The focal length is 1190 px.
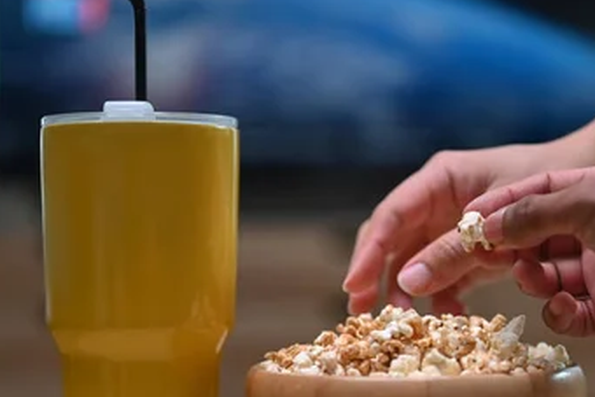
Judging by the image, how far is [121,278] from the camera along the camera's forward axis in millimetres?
726

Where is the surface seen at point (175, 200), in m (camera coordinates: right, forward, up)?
(-0.07, 0.73, 0.00)

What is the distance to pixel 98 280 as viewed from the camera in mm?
730

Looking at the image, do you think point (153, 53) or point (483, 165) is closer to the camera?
point (483, 165)

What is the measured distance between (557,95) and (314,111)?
1.67ft

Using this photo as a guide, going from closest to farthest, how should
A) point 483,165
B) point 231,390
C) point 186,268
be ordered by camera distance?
point 186,268 → point 483,165 → point 231,390

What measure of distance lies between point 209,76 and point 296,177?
10.7 inches

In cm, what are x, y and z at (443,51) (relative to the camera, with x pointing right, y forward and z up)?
(30, 248, 30)

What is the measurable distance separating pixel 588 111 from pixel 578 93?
0.14 ft

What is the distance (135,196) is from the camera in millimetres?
729

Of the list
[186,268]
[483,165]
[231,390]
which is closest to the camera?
[186,268]

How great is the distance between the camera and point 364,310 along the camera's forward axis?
957 mm

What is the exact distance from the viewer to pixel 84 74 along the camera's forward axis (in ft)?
8.04

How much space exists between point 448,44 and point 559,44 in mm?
231

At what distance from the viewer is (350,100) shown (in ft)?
8.09

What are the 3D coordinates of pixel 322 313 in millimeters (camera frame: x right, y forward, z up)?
(47, 2221, -216)

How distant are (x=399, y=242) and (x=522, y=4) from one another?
157 cm

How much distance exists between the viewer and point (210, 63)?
2.46 metres

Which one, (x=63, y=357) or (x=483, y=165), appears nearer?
(x=63, y=357)

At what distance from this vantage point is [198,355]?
2.46 feet

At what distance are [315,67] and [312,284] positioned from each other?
0.50 metres

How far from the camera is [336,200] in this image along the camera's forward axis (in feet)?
8.16

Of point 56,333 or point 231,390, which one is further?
point 231,390
